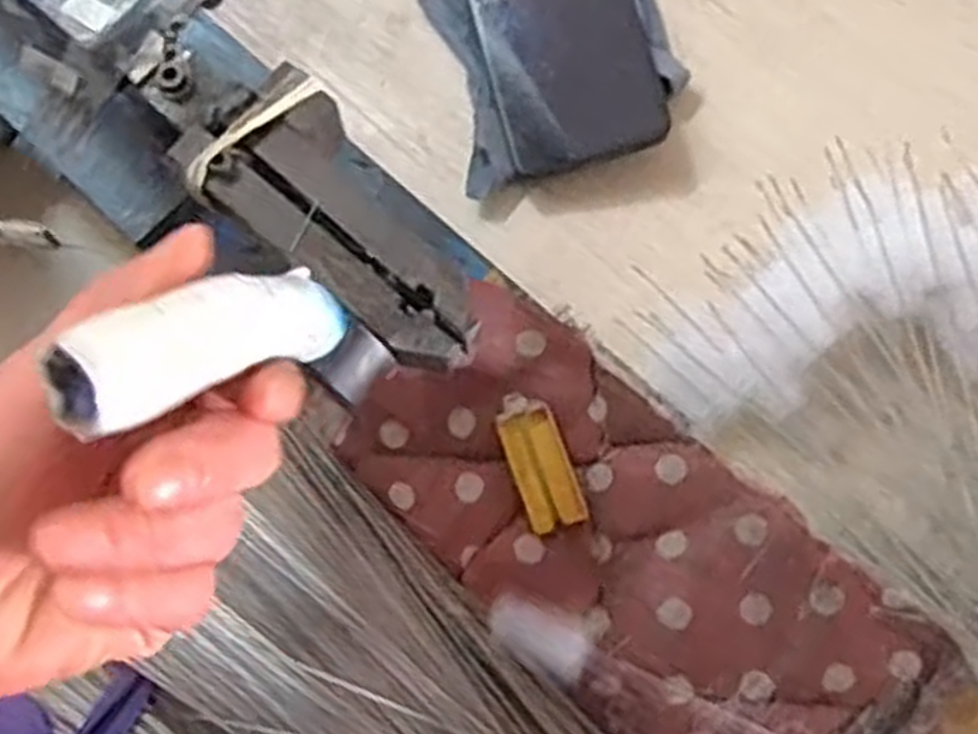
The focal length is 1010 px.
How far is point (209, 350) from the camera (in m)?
0.256
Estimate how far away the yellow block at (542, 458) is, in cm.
40.8
